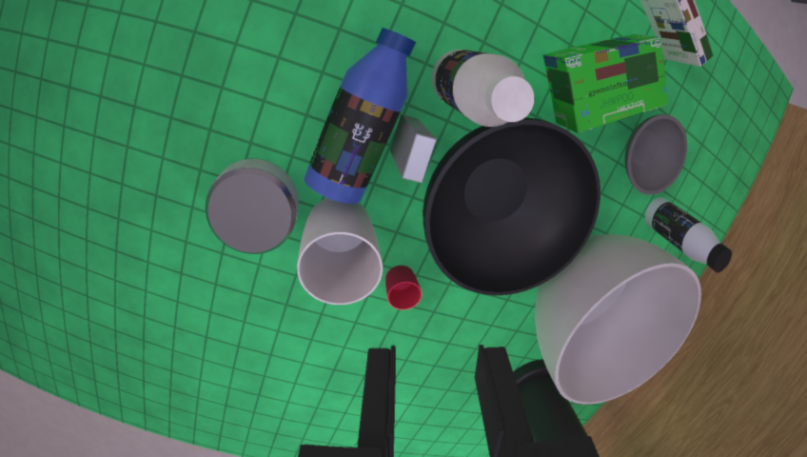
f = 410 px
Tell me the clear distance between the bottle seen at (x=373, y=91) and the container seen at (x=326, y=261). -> 0.4 inches
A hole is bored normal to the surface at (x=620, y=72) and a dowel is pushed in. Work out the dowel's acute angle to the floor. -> 90 deg
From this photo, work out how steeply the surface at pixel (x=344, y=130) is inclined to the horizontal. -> 26 deg
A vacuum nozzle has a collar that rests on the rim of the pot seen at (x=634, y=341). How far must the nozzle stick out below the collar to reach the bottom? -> 4.4 inches
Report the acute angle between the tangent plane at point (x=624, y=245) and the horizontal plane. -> 80 deg
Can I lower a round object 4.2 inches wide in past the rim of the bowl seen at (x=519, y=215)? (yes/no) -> yes
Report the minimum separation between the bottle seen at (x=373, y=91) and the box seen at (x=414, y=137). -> 0.3 inches
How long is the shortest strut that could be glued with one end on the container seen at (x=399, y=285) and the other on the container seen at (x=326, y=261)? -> 1.6 inches
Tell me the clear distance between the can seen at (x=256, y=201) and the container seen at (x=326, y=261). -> 0.4 inches
